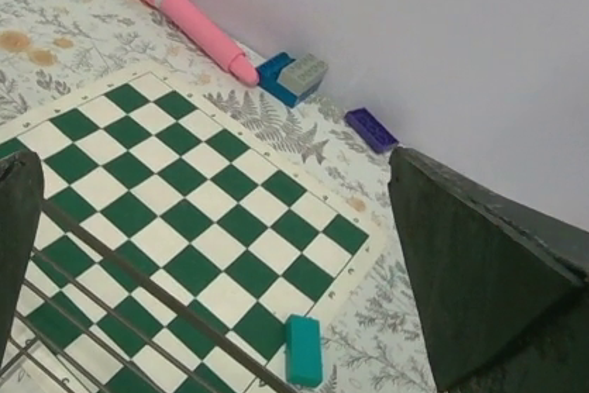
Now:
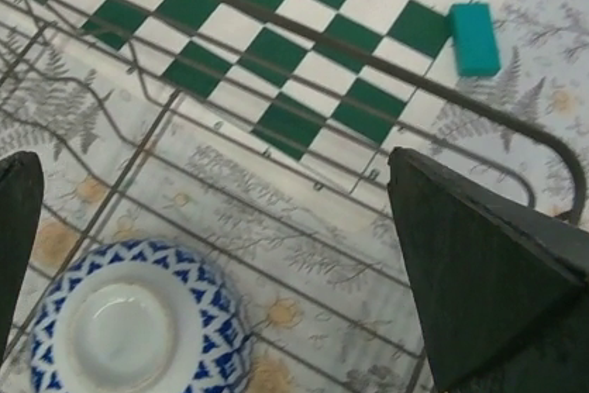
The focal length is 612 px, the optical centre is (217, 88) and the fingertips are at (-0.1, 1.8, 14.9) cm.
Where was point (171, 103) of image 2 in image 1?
[28, 347]
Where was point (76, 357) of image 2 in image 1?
out of view
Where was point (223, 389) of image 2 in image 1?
out of view
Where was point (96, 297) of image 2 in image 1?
out of view
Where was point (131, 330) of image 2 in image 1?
out of view
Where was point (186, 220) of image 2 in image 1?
out of view
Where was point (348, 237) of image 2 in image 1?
out of view
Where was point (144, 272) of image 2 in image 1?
out of view
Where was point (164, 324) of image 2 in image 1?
out of view
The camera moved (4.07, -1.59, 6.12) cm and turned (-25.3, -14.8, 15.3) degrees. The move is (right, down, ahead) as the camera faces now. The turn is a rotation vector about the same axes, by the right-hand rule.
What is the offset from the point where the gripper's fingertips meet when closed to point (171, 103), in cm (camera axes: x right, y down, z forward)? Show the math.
In image 1: (28, 347)
Lens distortion: small
Without the rotation = (28, 347) rotated by (25.3, 14.8, -15.3) degrees = (233, 76)
Shift in x = 233 - 171 = 62 px
Pixels from centre = 233 - 217 = 16 px
Depth = (focal length * move right - pixels from centre * move ahead) / shift = (612 * 4.07 - 16 * 6.12) / 62 = (2490.84 - 97.92) / 62 = 2392.92 / 62 = 38.6 cm
Right of the camera = (x - centre x) * depth / focal length = (171 - 217) * 38.6 / 612 = -2.9 cm
Down from the camera = (y - centre y) * depth / focal length = (103 - 88) * 38.6 / 612 = 0.9 cm
Offset = (right, down, depth) - fingertips = (-2.9, 0.9, 38.6) - (-0.1, 1.8, 14.9) = (-2.8, -0.9, 23.7) cm
Between the fingers? no
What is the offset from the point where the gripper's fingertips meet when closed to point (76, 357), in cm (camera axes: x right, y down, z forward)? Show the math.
In image 1: out of view, so can't triangulate
Depth by eye ~ 26.6 cm
Right of the camera = (x - centre x) * depth / focal length = (76 - 217) * 26.6 / 612 = -6.1 cm
Down from the camera = (y - centre y) * depth / focal length = (357 - 88) * 26.6 / 612 = 11.7 cm
Offset = (right, down, depth) - fingertips = (-6.1, 11.7, 26.6) - (-0.1, 1.8, 14.9) = (-6.0, 9.9, 11.7) cm
Between the fingers? no
